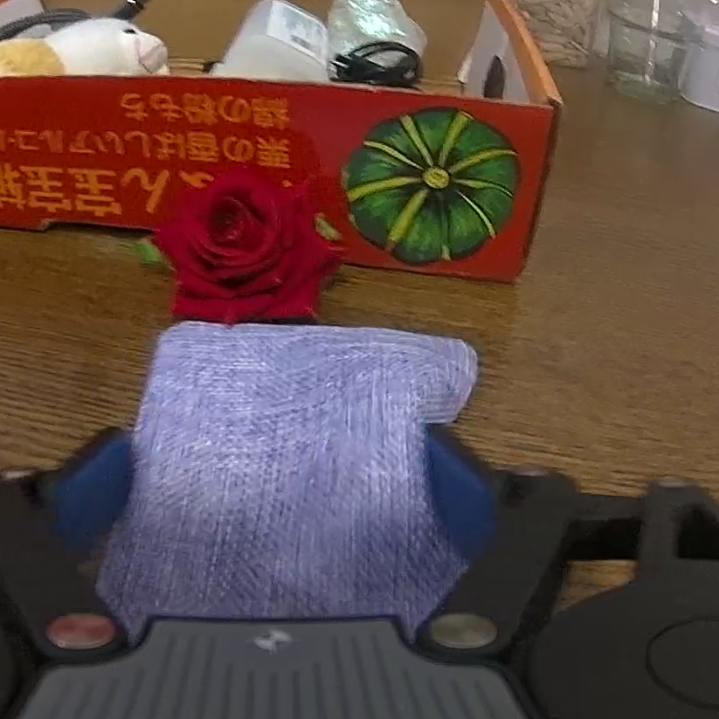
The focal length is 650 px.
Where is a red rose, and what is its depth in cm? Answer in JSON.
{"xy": [248, 246], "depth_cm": 20.2}
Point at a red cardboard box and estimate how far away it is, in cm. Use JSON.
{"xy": [117, 172], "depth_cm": 23.6}
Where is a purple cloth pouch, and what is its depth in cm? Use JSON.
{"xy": [292, 443], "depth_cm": 14.5}
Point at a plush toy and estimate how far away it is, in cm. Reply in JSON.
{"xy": [65, 54], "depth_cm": 28.3}
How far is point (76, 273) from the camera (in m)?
0.241
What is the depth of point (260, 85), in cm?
20.3
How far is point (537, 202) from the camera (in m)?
0.210
